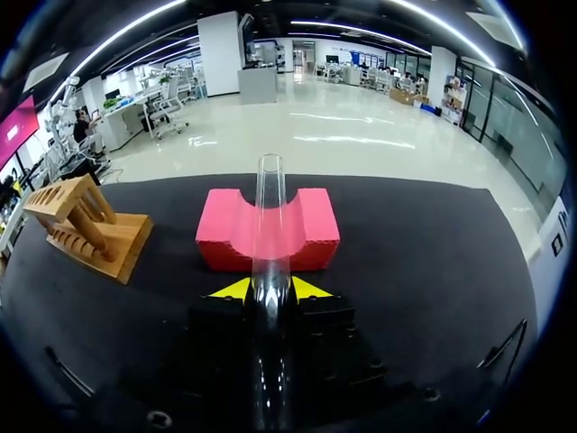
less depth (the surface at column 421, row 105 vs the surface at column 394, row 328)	the surface at column 394, row 328
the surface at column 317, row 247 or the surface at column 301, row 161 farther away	the surface at column 301, row 161
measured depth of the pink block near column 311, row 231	0.101 meters
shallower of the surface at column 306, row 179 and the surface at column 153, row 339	the surface at column 153, row 339
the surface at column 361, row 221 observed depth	0.153 meters
